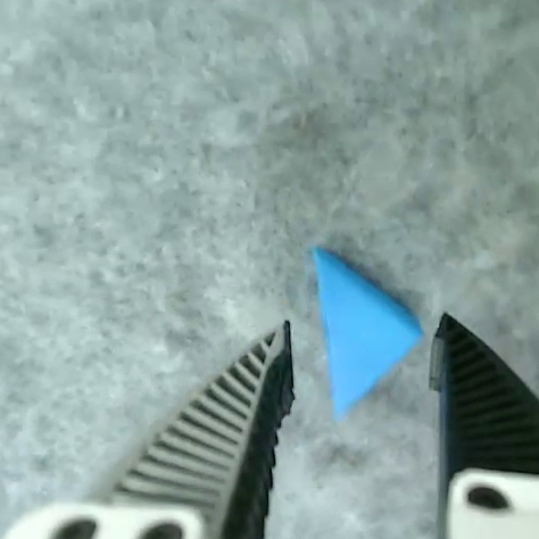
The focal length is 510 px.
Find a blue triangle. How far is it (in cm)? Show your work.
Location: (365, 324)
Endpoints: (324, 333), (417, 320)
Apparent span = √((417 - 324)² + (333 - 320)²) = 94 px
Real span ≈ 2.3 cm
Distance from the camera = focal length × real span / apparent span = 510 × 2.3 / 94 = 12.5 cm
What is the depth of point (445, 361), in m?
0.108
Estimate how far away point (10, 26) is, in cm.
10.0
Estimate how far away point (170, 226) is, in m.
0.118
